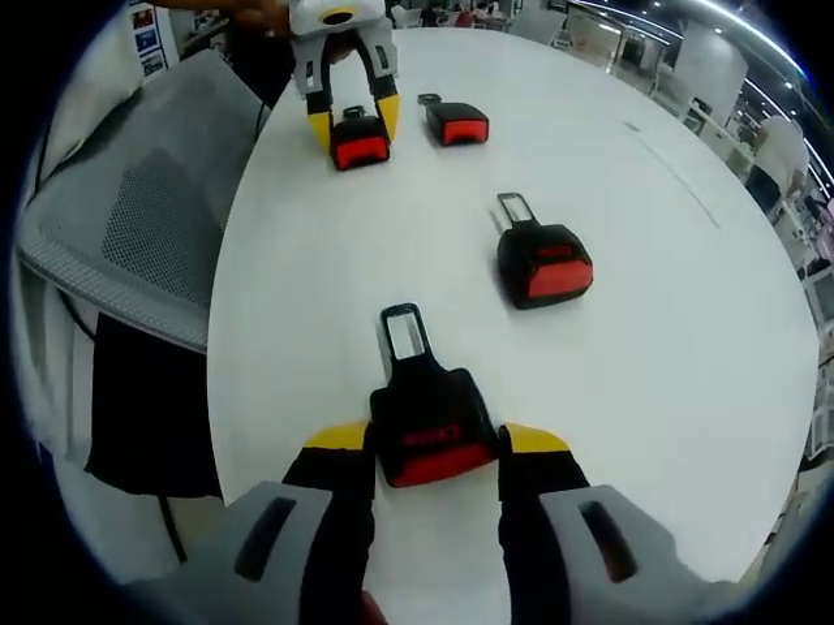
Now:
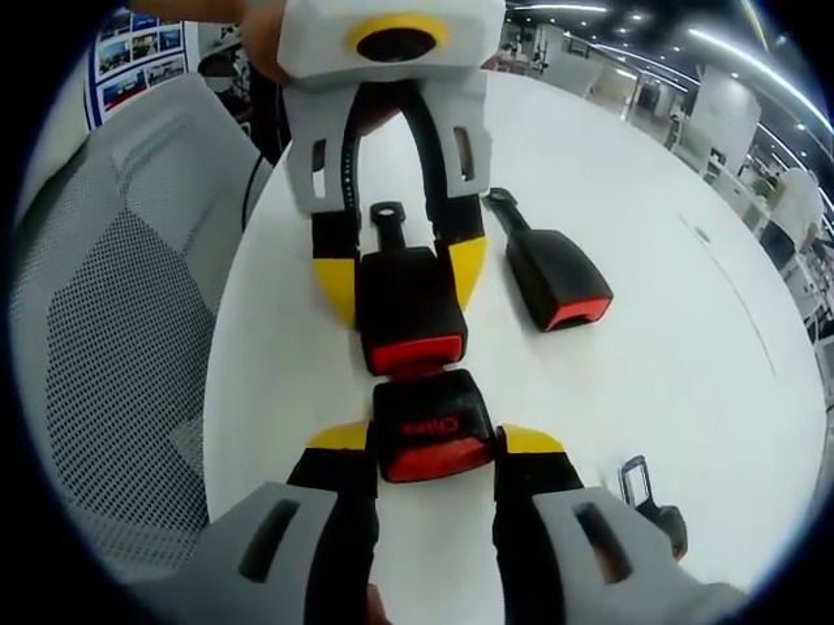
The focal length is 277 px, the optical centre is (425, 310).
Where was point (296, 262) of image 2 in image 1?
[292, 147]
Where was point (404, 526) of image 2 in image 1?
[345, 235]
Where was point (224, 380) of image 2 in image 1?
[245, 202]
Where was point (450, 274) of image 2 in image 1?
[378, 122]
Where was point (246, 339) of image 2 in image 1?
[261, 182]
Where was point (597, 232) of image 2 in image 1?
[505, 116]
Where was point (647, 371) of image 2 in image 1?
[533, 175]
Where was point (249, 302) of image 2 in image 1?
[262, 169]
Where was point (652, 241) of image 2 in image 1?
[563, 124]
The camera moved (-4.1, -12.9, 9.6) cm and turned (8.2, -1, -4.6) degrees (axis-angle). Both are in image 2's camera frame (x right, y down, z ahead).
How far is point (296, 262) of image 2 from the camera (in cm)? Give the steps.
In image 1: (292, 147)
Lens distortion: too large to triangulate
Estimated depth ≈ 19.0 cm
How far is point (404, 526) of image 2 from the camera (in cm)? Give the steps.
In image 1: (345, 235)
Lens distortion: too large to triangulate
Estimated depth ≈ 9.8 cm
